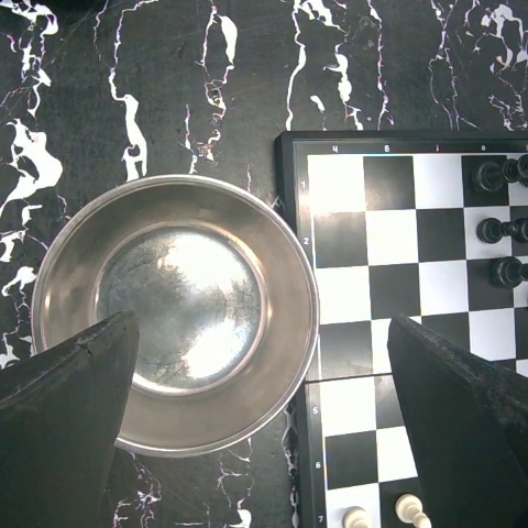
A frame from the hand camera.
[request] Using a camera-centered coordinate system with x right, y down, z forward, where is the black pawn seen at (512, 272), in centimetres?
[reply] (14.7, 0.2, 28.5)
